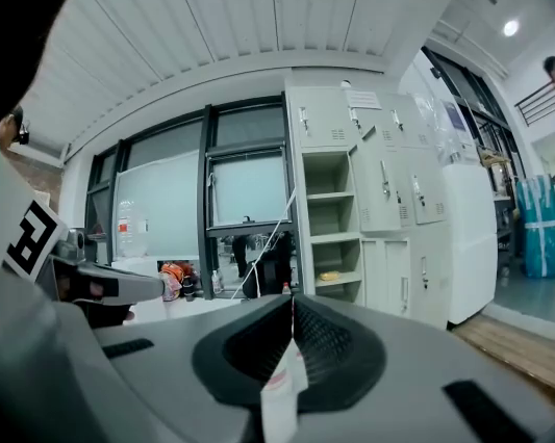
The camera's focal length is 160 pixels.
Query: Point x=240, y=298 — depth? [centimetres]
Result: That's 142.4 centimetres.
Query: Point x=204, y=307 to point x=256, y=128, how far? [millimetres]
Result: Around 1979 millimetres.
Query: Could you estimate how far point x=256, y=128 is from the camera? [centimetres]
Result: Point x=256, y=128 sits about 169.6 centimetres away.
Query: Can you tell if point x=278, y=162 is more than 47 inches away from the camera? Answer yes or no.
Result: Yes
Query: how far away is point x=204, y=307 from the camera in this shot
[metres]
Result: 1.303 metres or so.
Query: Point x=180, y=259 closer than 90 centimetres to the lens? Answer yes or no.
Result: No
